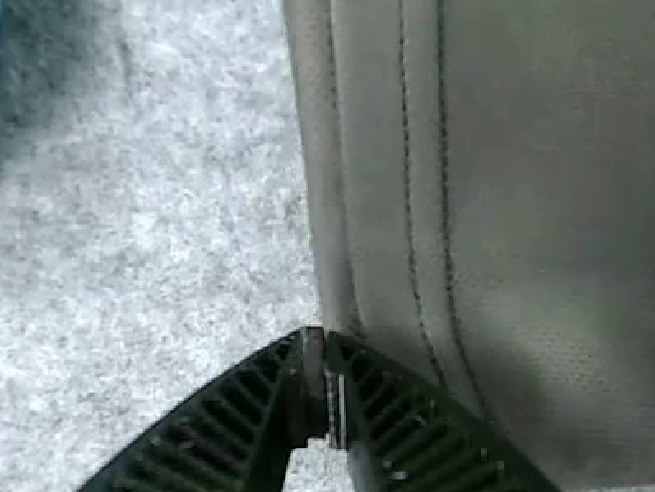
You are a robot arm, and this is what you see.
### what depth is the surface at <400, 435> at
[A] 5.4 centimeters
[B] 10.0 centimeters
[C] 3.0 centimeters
B

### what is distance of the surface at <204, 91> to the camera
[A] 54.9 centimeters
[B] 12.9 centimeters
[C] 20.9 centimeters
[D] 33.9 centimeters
B

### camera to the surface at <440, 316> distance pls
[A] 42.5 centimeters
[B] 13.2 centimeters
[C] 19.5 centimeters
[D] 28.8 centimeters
B

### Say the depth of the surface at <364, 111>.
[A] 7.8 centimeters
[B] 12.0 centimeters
B

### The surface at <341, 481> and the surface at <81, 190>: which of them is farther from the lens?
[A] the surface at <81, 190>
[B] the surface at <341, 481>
B

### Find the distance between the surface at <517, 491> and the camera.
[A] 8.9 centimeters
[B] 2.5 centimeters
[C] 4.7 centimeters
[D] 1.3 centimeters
A

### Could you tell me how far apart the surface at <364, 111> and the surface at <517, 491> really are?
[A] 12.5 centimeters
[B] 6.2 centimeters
B

